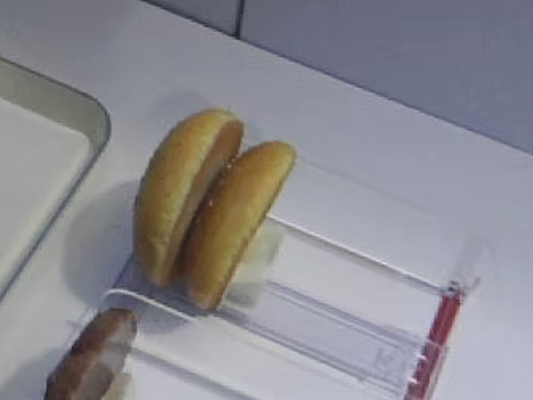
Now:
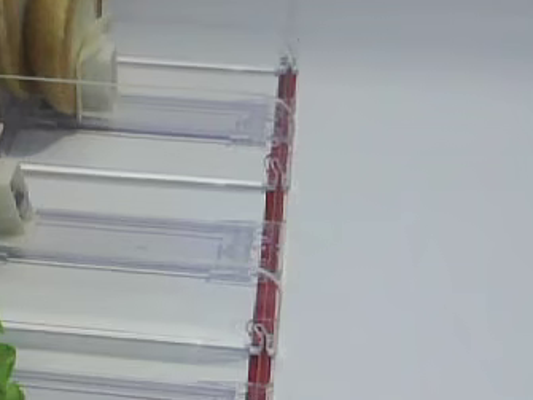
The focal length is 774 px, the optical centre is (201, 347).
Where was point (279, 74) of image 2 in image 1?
[444, 295]
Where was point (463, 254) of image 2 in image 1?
out of view
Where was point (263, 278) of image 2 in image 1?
out of view
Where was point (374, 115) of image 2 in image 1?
[525, 389]
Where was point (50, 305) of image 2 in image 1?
out of view
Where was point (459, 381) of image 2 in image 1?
out of view
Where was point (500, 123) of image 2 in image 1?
out of view
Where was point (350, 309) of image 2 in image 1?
out of view
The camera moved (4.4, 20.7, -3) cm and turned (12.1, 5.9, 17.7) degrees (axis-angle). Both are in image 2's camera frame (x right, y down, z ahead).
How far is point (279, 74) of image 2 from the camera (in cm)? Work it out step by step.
Same point in image 1: (444, 295)
Lens distortion: small
Corrected for the turn = (444, 295) rotated by (-12.1, -5.9, -17.7) degrees = (358, 398)
Shift in y = 398 - 74 = 324 px
Pixels from centre = 398 - 347 = 51 px
Depth = (focal length · move down - pixels from centre · move ahead) / shift = (774 · 20.7 - 51 · (-3)) / 324 = (16021.8 - (-153)) / 324 = 16174.8 / 324 = 49.9 cm
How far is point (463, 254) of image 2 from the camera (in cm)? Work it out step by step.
Same point in image 1: out of view, so can't triangulate
Estimated depth ≈ 40.4 cm
